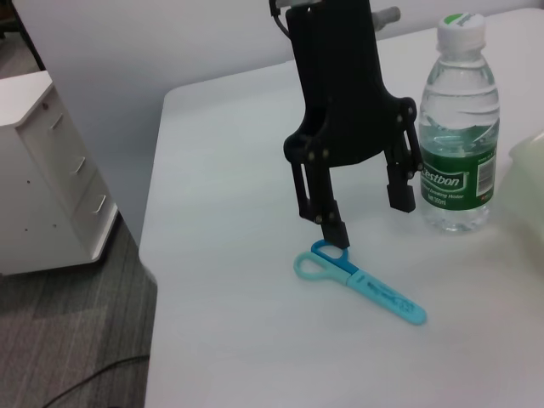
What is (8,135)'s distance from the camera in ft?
4.643

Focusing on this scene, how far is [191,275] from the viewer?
1.539 feet

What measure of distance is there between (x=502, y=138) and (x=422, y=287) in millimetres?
228

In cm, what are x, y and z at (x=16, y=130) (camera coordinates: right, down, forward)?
(-71.0, -20.4, 141.3)

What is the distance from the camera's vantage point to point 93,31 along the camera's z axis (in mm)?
747

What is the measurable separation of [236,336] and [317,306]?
0.223 ft

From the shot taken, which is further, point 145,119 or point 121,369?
point 121,369

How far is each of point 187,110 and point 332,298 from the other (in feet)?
1.385

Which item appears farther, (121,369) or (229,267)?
(121,369)

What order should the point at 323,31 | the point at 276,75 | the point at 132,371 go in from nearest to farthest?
the point at 323,31 < the point at 276,75 < the point at 132,371

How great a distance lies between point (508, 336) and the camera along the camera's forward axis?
0.361 metres

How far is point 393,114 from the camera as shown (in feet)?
1.183

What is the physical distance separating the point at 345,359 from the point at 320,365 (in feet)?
0.062

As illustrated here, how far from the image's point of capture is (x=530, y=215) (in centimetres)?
38.6

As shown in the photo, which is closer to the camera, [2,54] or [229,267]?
[229,267]

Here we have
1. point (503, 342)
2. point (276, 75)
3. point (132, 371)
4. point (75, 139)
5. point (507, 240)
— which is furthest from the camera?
point (75, 139)

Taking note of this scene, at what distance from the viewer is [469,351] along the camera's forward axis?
14.09 inches

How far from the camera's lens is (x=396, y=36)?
2.671 feet

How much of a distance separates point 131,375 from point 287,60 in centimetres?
93.6

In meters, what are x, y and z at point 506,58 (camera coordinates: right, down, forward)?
(0.299, -0.193, 0.682)

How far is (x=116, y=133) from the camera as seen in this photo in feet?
2.798

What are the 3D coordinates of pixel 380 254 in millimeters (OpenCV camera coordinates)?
(88, 42, 445)

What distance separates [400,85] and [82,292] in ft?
4.272
